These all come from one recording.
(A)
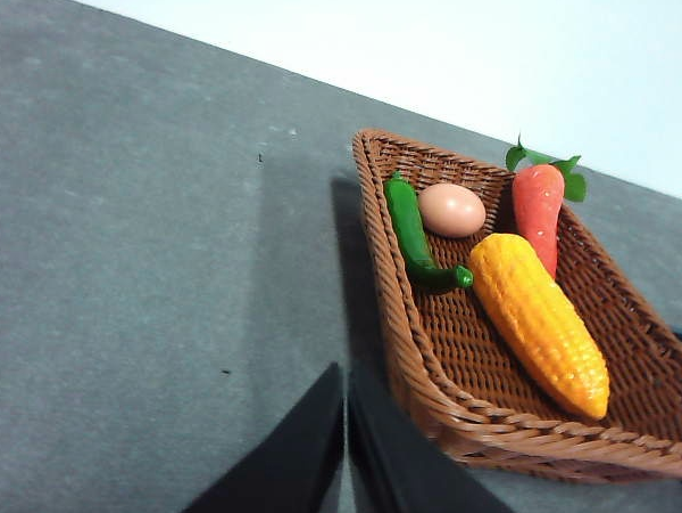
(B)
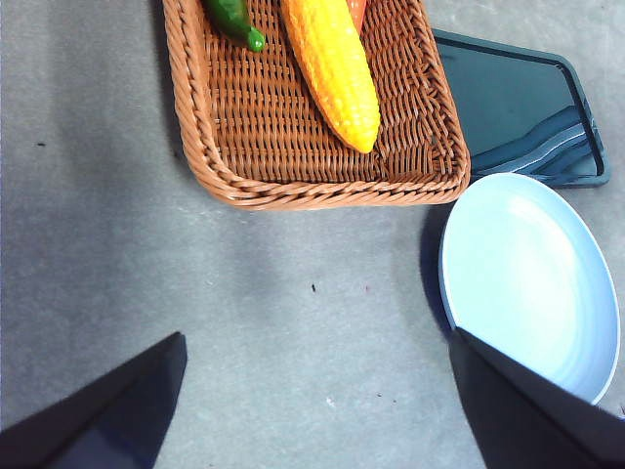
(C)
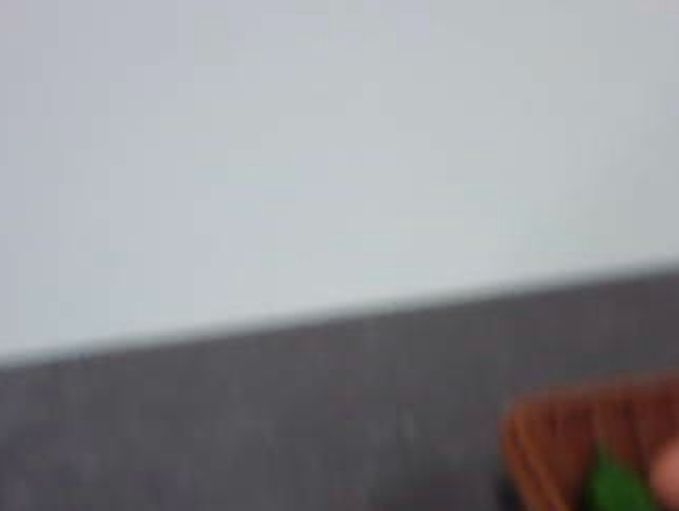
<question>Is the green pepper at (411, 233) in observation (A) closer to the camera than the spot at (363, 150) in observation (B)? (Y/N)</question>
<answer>N</answer>
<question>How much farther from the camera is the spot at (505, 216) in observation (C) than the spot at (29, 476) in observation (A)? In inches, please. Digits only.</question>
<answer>22.4</answer>
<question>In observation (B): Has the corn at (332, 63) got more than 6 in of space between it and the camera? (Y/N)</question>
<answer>Y</answer>
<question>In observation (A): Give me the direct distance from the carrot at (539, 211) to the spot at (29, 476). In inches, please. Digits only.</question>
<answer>14.7</answer>
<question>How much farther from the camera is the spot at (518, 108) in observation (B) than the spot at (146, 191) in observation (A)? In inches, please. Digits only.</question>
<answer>4.3</answer>
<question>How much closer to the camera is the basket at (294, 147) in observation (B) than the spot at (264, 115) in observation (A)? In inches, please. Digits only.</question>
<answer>9.0</answer>
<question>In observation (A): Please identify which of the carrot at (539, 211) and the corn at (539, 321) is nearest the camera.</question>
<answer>corn</answer>
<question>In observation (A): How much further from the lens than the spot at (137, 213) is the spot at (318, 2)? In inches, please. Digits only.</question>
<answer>12.1</answer>
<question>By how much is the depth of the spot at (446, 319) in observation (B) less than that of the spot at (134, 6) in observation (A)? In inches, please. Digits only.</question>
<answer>11.4</answer>
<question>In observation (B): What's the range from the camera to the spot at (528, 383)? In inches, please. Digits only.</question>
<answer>3.5</answer>
